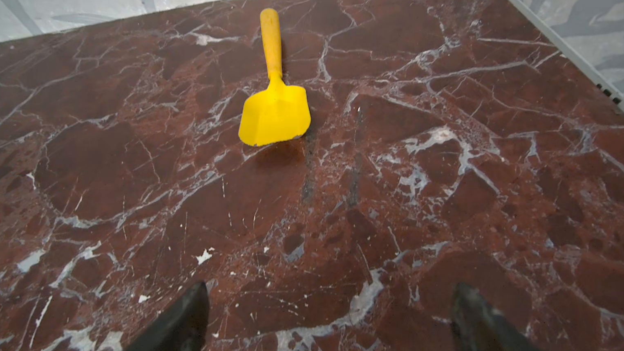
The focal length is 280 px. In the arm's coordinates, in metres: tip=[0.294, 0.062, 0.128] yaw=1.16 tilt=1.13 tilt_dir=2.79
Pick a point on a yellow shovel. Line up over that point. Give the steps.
Yellow shovel: at (276, 111)
Spot straight below the gripper: (345, 330)
Gap right in the image ≈ -0.064 m
Gap up in the image ≈ 0.183 m
Image right, in the arm's axes = (cos(yaw), sin(yaw)) = (cos(1.16), sin(1.16)) = (0.399, 0.917)
Image up, in the arm's axes = (-sin(yaw), cos(yaw)) = (-0.917, 0.399)
Move = gap right × image right + gap up × image up = -0.064 × (0.399, 0.917) + 0.183 × (-0.917, 0.399) = (-0.193, 0.014) m
Target = tip + move = (0.294, 0.062) + (-0.193, 0.014) = (0.101, 0.076) m
Distance to move = √((-0.193)² + 0.014²) = 0.194 m
Lined up before moving (within 0.02 m)? 0.194 ≥ 0.02, so no
